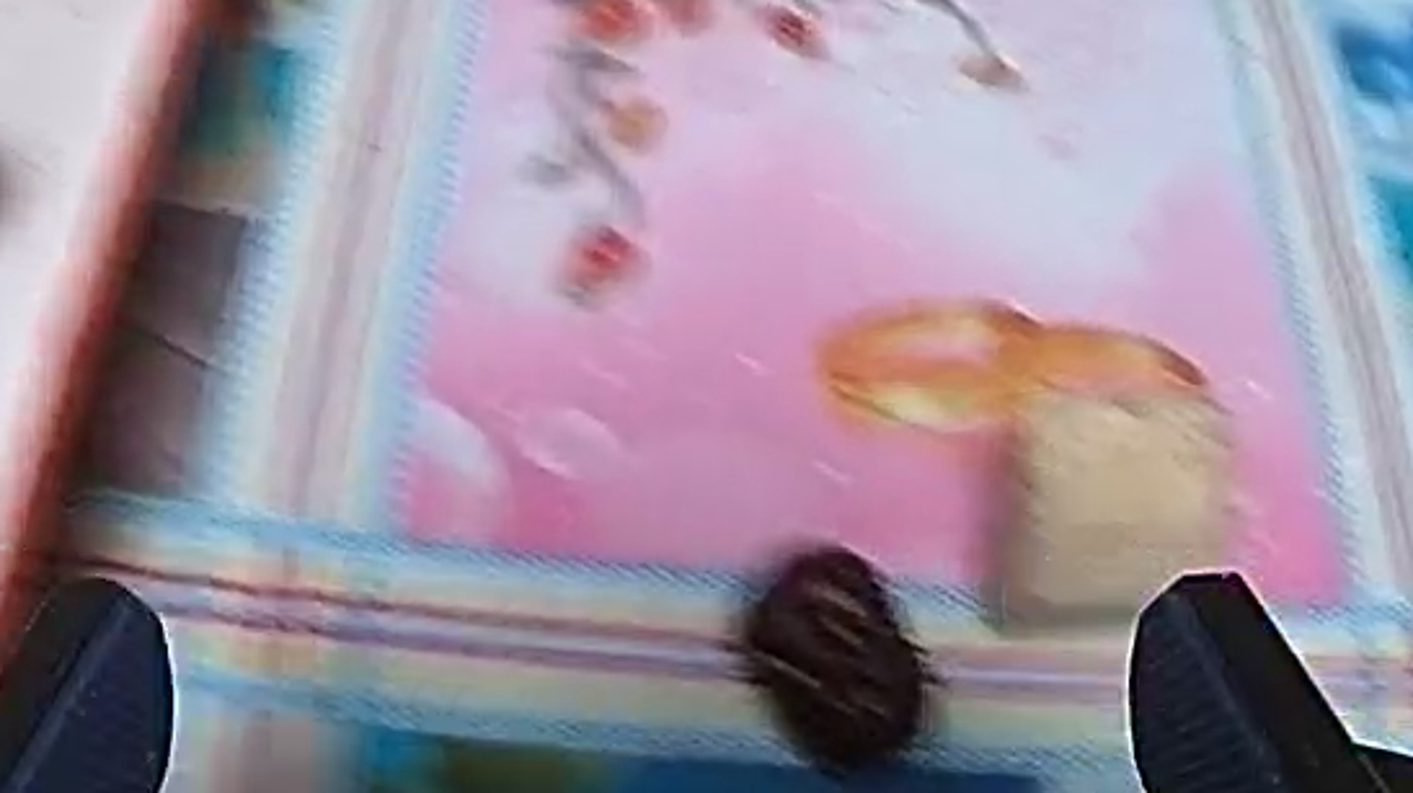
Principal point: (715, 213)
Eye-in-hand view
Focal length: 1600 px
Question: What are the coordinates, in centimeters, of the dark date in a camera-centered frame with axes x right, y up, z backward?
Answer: (2.1, -5.5, -16.3)

